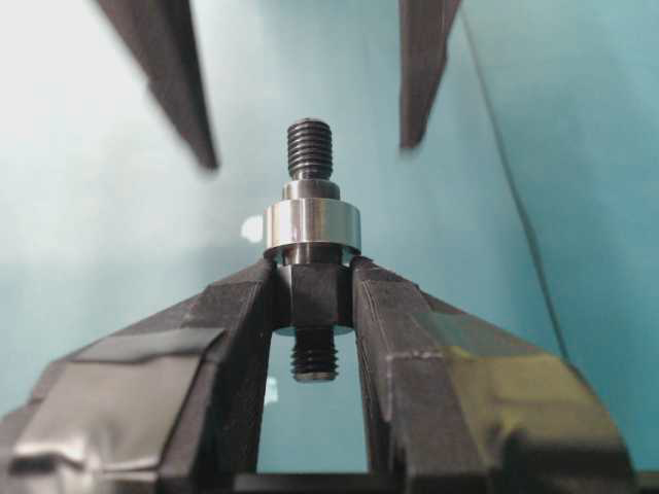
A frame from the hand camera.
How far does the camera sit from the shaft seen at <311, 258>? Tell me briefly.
Along the camera's viewing axis, the shaft seen at <311, 258> is 0.156 metres out.
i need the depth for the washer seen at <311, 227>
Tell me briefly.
The camera is separated from the washer seen at <311, 227> by 0.156 metres.
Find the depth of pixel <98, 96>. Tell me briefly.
Pixel <98, 96> sits 0.418 metres from the camera.
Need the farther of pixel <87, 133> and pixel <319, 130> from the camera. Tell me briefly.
Seen from the camera, of pixel <87, 133> and pixel <319, 130> the further one is pixel <87, 133>.
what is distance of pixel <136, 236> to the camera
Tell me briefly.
From the viewpoint of this photo, pixel <136, 236> is 0.361 metres away.
